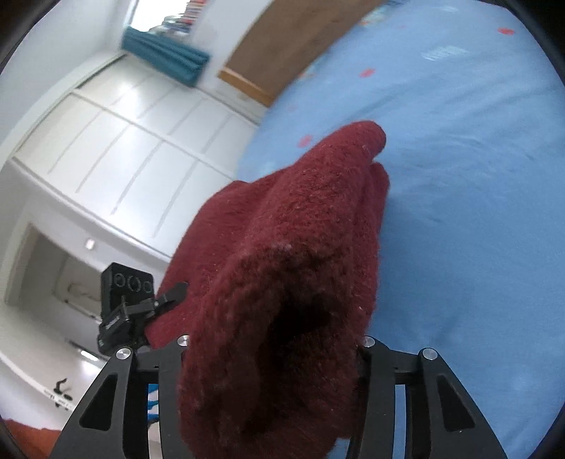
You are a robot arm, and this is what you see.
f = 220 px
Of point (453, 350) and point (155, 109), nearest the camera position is point (453, 350).
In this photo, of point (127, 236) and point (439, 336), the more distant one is point (127, 236).
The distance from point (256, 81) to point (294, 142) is 127.3 cm.
